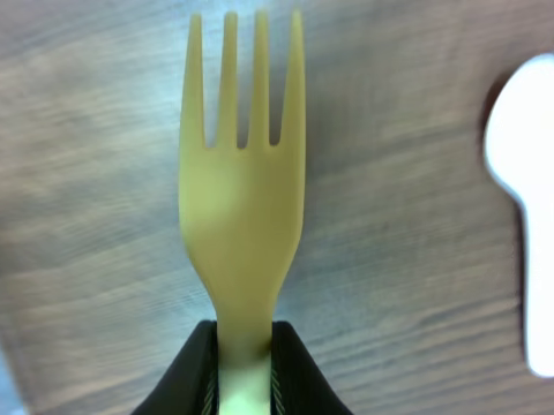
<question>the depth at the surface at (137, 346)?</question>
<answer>0.193 meters.</answer>
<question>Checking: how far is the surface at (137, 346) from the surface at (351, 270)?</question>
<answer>0.119 meters.</answer>
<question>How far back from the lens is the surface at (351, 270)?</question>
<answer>0.187 meters.</answer>
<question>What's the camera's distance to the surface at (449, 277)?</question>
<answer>0.192 meters.</answer>
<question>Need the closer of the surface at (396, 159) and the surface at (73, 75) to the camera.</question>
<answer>The surface at (73, 75).</answer>
